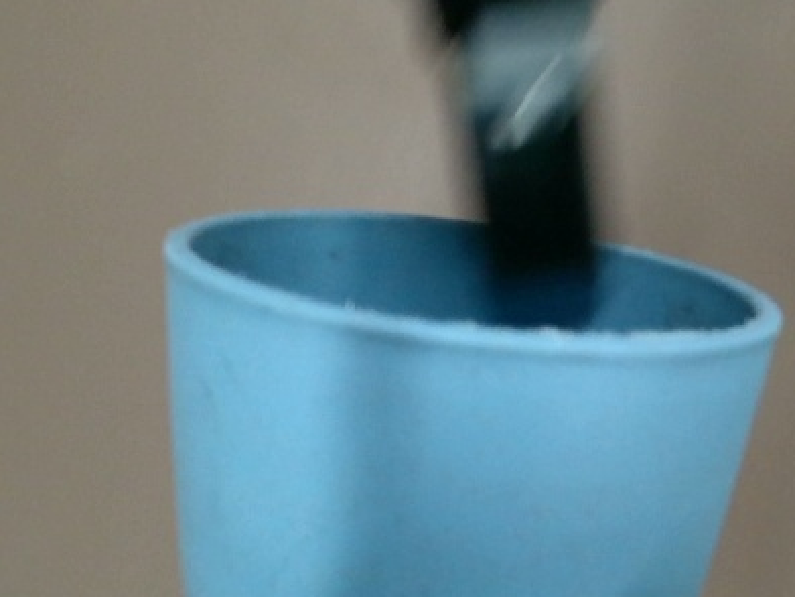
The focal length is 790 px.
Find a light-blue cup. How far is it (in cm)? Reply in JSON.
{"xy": [451, 514], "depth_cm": 7.8}
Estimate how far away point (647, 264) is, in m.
0.130
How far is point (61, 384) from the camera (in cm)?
55.6
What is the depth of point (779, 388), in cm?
59.9
